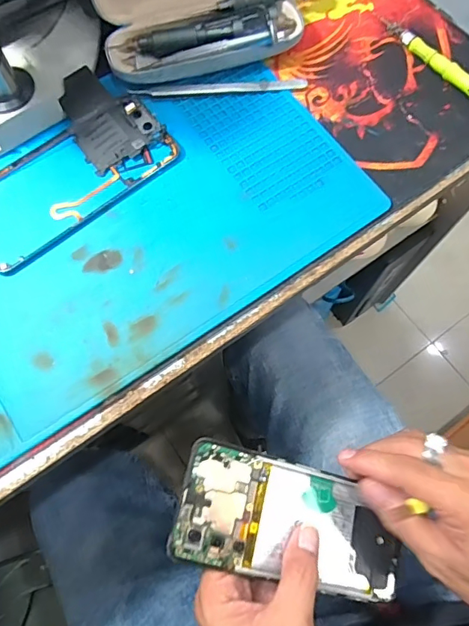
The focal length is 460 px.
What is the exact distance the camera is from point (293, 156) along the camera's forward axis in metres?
0.364

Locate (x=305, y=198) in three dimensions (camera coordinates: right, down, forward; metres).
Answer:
(0.054, -0.087, 0.352)

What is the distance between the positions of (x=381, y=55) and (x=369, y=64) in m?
0.013

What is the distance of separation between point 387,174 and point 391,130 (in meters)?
0.043

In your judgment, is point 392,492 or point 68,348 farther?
point 68,348

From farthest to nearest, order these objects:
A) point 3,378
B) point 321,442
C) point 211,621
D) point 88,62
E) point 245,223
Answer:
1. point 321,442
2. point 88,62
3. point 245,223
4. point 3,378
5. point 211,621

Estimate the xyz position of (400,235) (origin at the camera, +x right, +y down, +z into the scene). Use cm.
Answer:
(25.1, -11.8, 70.0)

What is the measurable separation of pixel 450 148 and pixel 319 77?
122 mm

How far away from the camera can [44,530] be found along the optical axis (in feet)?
1.720

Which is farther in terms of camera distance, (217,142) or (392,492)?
(217,142)

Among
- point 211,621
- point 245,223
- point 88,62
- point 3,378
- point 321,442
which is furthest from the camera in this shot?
point 321,442

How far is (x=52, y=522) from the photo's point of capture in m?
0.516

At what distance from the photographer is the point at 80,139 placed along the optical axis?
14.26 inches

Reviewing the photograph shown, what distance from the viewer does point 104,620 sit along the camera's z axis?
1.422 feet

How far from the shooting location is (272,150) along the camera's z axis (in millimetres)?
365

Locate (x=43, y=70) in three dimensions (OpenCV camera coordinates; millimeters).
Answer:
(-149, -190, 363)

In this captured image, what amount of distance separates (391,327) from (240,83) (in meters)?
0.797

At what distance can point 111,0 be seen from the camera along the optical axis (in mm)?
366

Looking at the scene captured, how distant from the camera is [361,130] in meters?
0.371

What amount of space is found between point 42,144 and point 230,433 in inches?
30.69

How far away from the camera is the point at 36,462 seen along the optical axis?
0.967ft

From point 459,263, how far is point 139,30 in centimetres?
97.2

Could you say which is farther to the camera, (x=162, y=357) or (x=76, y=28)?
(x=76, y=28)
